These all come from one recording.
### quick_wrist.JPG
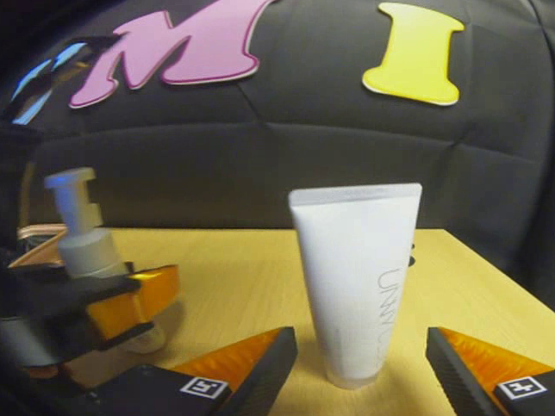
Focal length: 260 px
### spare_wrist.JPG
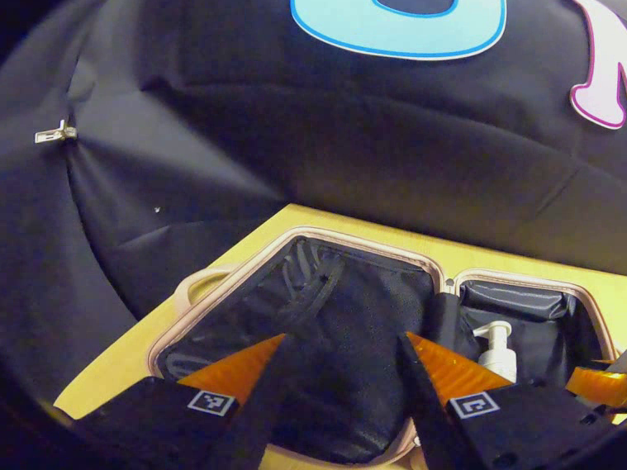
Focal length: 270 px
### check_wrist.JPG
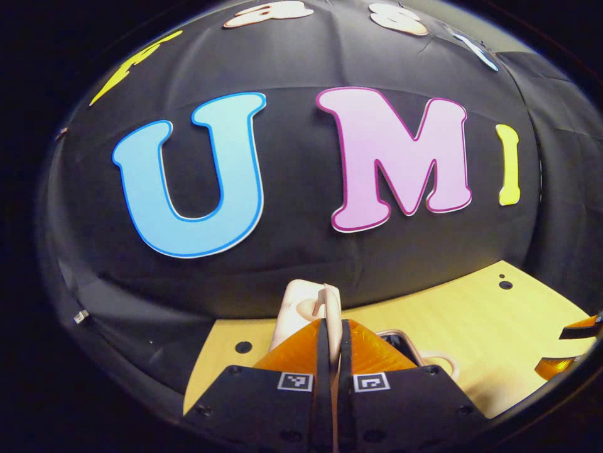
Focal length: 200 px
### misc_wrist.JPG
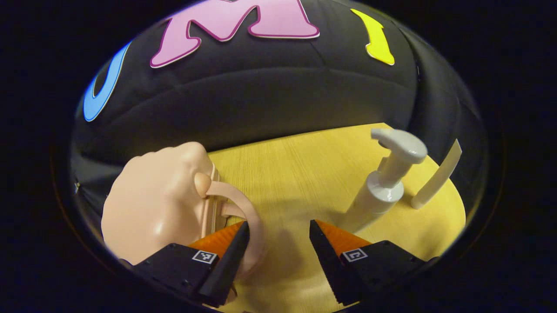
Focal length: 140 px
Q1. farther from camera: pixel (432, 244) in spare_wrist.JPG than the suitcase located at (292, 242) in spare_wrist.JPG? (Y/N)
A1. Y.

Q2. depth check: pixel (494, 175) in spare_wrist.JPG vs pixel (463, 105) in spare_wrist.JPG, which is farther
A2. Pixel (494, 175) in spare_wrist.JPG.

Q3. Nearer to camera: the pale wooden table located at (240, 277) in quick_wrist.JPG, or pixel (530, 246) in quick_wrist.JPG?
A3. The pale wooden table located at (240, 277) in quick_wrist.JPG.

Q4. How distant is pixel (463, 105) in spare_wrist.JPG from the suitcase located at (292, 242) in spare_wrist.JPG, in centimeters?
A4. 30.9cm.

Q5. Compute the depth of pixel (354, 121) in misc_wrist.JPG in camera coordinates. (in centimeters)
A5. 41.6cm.

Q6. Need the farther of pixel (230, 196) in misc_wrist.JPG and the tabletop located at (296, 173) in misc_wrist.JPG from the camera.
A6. The tabletop located at (296, 173) in misc_wrist.JPG.

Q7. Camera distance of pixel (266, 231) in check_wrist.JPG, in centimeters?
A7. 35.6cm.

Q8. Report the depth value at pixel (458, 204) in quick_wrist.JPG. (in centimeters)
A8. 41.6cm.

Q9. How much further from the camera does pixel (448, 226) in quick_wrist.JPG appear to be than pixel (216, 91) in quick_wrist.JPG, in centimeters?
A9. 8.5cm.

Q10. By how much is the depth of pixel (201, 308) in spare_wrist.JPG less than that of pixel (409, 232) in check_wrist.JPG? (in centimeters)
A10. 14.0cm.

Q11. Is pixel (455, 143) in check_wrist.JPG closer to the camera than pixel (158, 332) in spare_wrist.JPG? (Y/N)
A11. N.

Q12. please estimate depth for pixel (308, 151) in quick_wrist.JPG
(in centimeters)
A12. 39.9cm.

